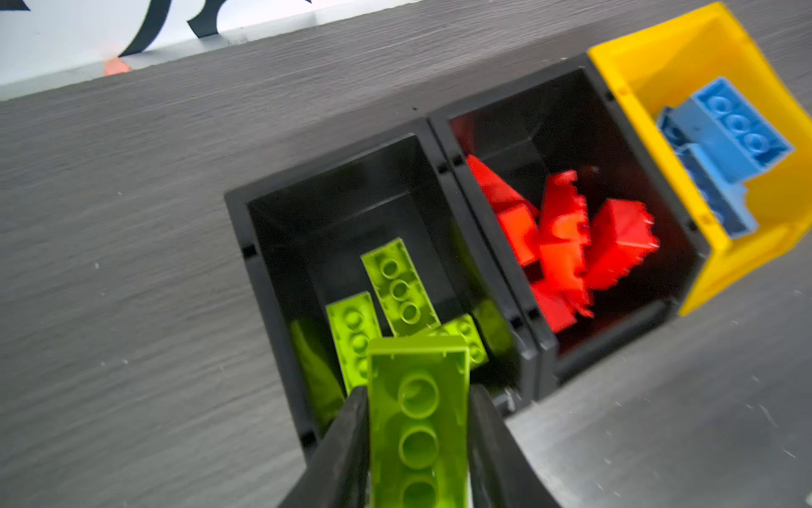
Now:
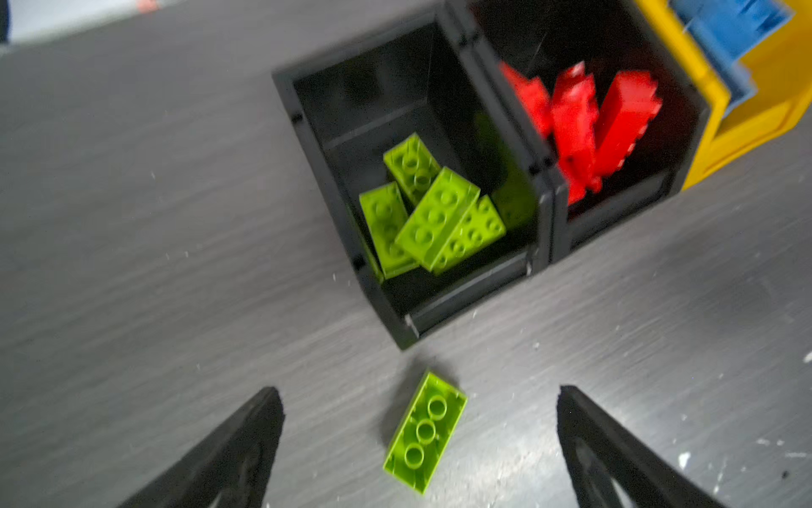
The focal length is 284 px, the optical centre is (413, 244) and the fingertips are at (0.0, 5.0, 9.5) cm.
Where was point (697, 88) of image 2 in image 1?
[696, 226]
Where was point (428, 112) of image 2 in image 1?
[413, 202]
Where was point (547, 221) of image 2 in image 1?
[531, 374]
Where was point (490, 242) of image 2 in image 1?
[474, 368]
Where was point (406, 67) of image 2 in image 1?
[388, 167]
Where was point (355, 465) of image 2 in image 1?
out of view
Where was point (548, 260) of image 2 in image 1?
[534, 400]
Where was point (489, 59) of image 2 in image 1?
[470, 184]
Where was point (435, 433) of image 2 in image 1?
out of view
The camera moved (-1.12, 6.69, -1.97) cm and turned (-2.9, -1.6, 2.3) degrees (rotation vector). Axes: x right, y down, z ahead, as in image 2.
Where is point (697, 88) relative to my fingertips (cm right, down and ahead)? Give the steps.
In image 1: (696, 226)
Lens distortion: small
Without the rotation = (696, 226) rotated by (2.9, 1.6, -2.3) degrees = (713, 199)
Disparity in y = 199 - 88 = 111 px
Pixels from centre = 199 - 244 = -45 px
Depth = (focal length * move down - pixels from centre * move ahead) / disparity = (284 * 6.69 - (-45) * (-1.97)) / 111 = (1899.96 - 88.65) / 111 = 1811.31 / 111 = 16.3 cm
Right of the camera: about 16.4 cm
Down from the camera: about -8.4 cm
Offset = (right, down, depth) - fingertips = (16.4, -8.4, 16.3) - (0.0, 5.0, 9.5) = (16.4, -13.4, 6.8) cm
Is that point where the fingertips would close? no
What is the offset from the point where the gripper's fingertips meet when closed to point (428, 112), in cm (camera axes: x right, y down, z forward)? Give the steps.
In image 1: (413, 202)
Lens distortion: small, but non-square pixels can throw off triangulation
Depth by eye: about 25.0 cm
Right of the camera: about 1.3 cm
Down from the camera: about -10.9 cm
Offset = (right, down, depth) - fingertips = (1.3, -10.9, 25.0) - (0.0, 5.0, 9.5) = (1.3, -15.9, 15.5) cm
Is that point where the fingertips would close? no
